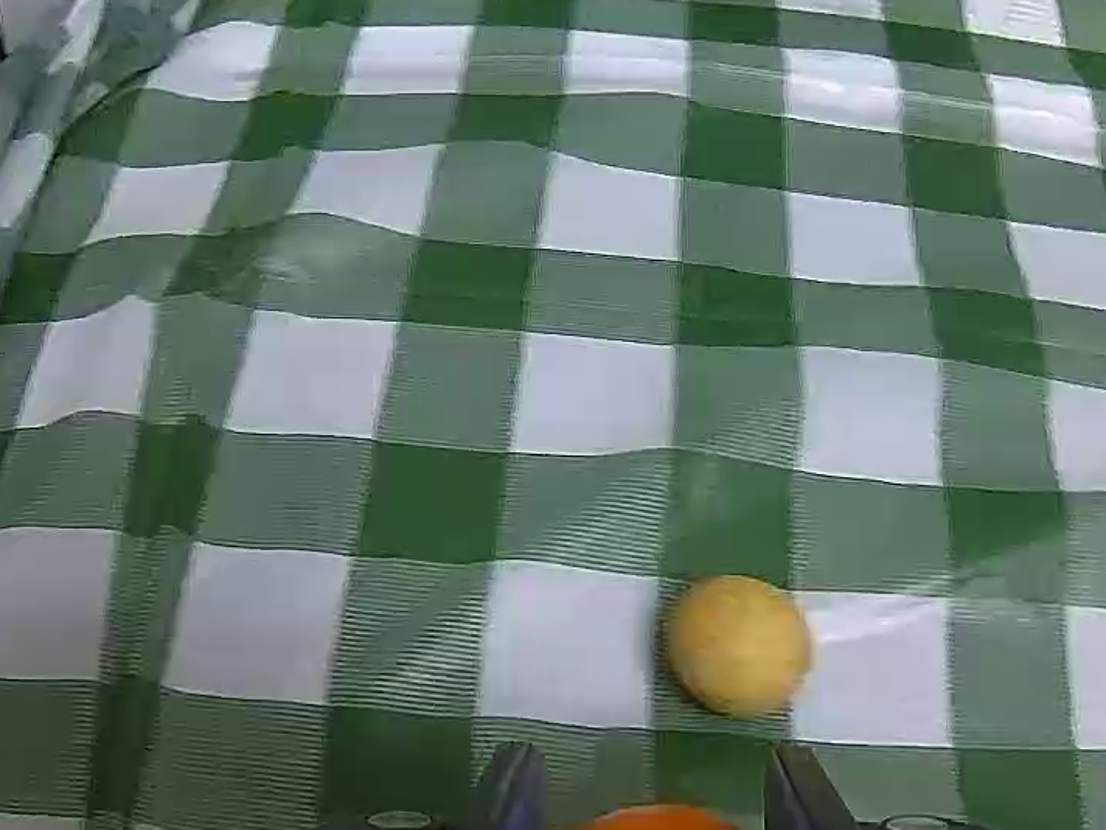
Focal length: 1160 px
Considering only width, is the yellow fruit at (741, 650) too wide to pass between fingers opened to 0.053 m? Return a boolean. False
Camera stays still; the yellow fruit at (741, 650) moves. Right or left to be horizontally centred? Left
